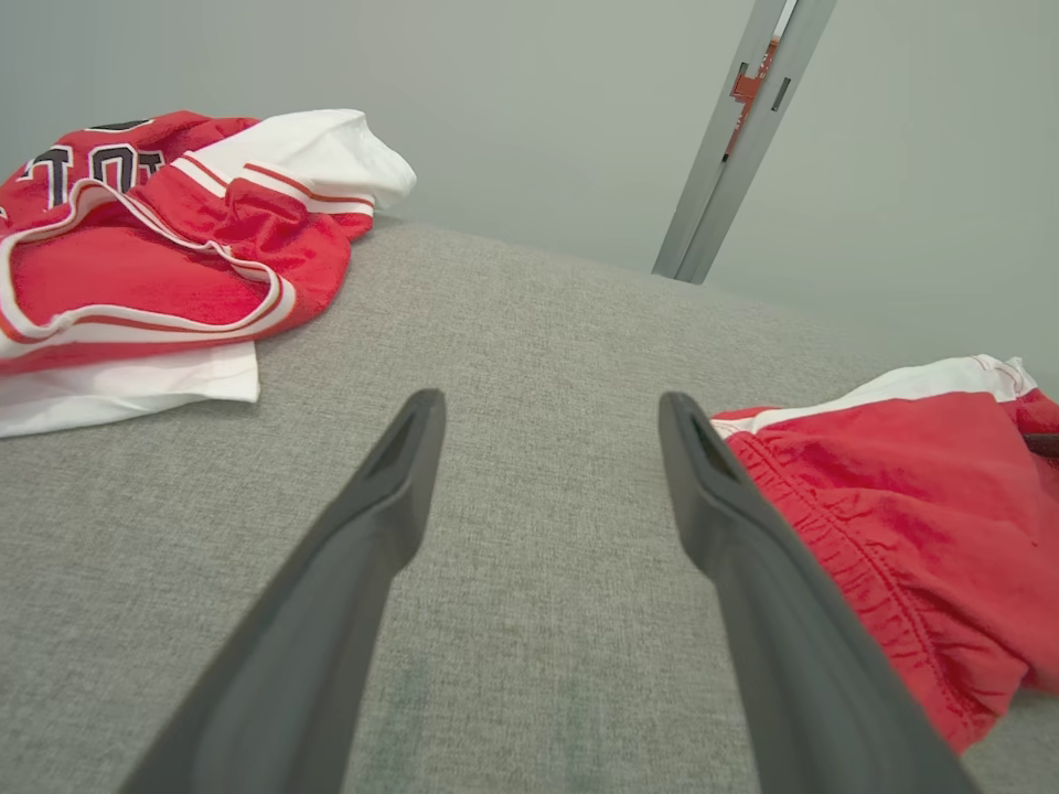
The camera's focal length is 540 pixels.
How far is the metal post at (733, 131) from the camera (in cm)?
64.0
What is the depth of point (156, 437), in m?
0.192
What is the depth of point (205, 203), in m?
0.289
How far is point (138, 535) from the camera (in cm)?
16.4
